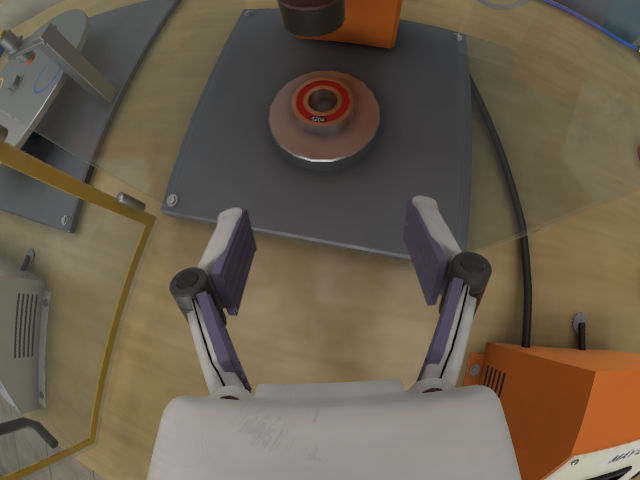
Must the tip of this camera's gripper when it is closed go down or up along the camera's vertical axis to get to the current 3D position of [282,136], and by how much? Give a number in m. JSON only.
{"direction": "up", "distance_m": 0.077}

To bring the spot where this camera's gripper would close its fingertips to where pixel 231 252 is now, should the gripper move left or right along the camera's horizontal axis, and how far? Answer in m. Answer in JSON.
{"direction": "left", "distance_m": 0.038}

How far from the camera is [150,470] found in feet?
0.134

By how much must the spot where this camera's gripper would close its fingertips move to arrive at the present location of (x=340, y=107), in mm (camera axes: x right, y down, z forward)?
(11, -95, 76)

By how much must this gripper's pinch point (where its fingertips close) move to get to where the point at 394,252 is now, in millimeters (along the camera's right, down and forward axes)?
(52, 12, 89)

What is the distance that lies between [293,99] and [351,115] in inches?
1.79

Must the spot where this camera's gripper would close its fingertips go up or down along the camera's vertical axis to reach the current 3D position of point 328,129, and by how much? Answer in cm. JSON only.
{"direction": "up", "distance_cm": 7.8}

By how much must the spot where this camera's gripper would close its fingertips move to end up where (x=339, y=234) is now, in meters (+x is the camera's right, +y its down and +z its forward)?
(0.011, -0.002, 0.094)

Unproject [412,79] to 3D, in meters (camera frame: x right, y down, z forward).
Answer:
(0.086, -0.150, 0.252)

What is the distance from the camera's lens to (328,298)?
24.3 cm

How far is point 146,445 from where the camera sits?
0.226 m

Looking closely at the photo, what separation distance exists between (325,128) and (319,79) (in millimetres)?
45

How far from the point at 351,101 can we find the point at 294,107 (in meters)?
0.043

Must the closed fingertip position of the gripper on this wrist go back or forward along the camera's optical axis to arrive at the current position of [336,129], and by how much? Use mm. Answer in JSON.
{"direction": "forward", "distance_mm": 82}

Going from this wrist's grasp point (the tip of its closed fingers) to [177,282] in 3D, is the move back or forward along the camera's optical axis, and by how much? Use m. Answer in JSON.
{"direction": "back", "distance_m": 0.038}

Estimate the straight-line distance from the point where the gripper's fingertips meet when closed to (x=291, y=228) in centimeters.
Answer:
10.1

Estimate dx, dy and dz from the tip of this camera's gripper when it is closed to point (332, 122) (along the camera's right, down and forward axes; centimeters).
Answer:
(0.5, -8.2, 7.4)

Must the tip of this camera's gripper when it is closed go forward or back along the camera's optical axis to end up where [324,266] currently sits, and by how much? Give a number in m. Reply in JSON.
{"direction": "forward", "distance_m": 0.111}

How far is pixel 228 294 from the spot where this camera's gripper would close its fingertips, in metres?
0.051

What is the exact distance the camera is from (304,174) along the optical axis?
0.241 metres
